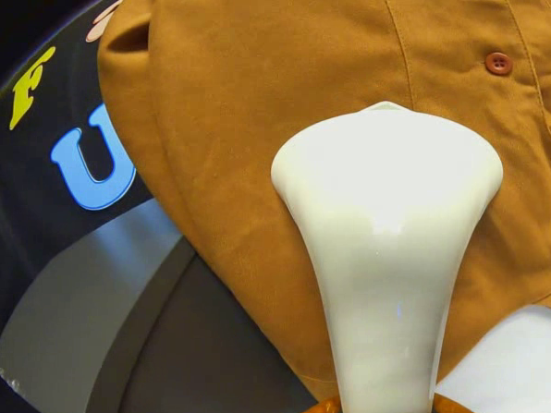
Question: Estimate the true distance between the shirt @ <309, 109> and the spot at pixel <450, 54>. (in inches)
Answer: about 3.3 in

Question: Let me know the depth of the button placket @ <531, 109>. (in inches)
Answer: about 4.8 in

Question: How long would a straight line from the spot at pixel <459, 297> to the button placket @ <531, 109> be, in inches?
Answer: about 5.6 in

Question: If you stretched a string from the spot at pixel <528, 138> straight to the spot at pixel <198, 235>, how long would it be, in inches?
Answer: about 7.9 in

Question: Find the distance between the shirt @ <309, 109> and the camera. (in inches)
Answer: about 6.1 in

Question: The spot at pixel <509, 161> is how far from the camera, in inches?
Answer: about 5.1 in

